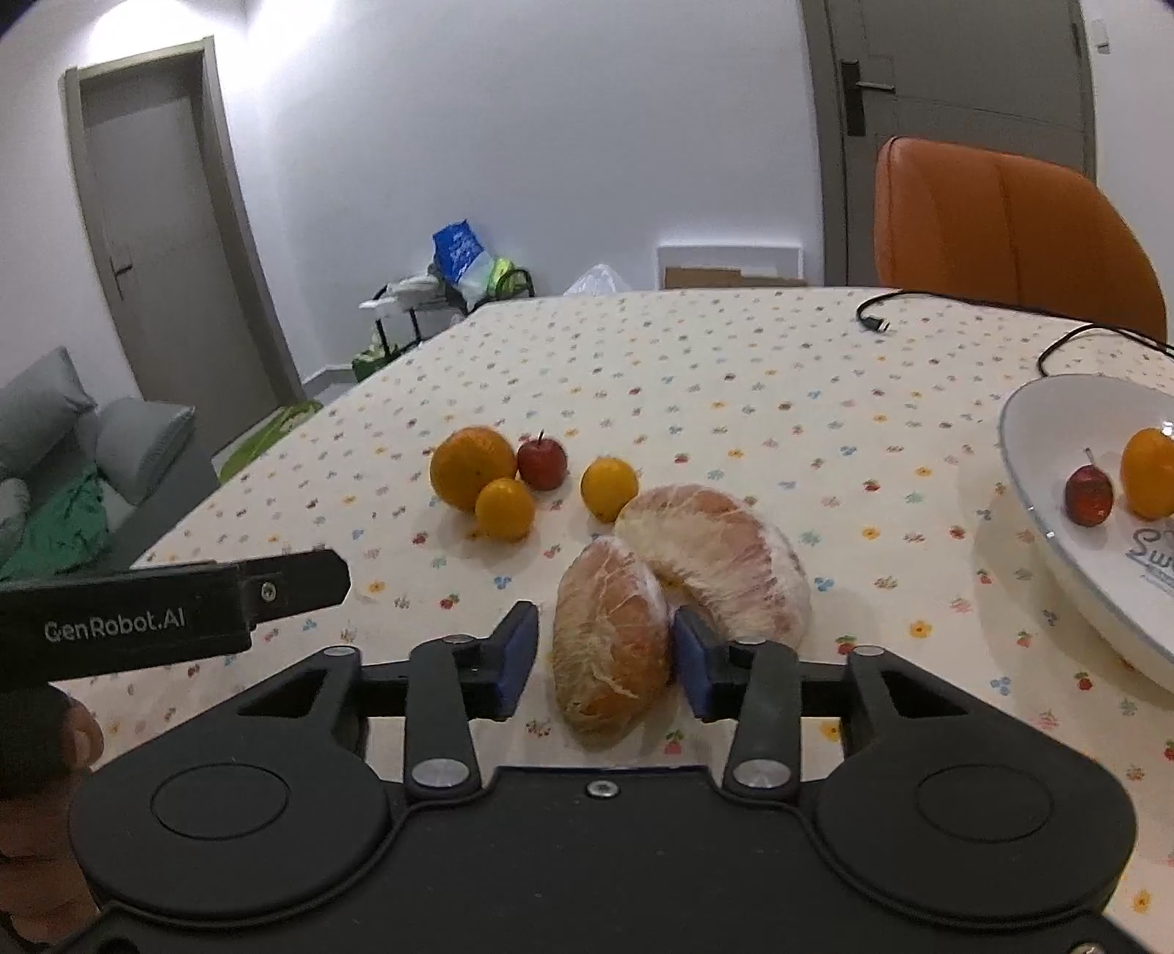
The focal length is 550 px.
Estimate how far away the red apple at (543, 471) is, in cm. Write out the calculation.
Real size ≈ 2.7 cm
Opposite edges: (539, 435), (546, 492)
Size in pixels = √((546 − 539)² + (492 − 435)²) = 57 px
Depth = focal length × real size / size in pixels = 550 × 2.7 / 57 = 26.1 cm
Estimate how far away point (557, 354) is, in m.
0.40
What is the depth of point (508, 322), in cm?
48.8
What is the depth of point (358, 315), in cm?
226.8
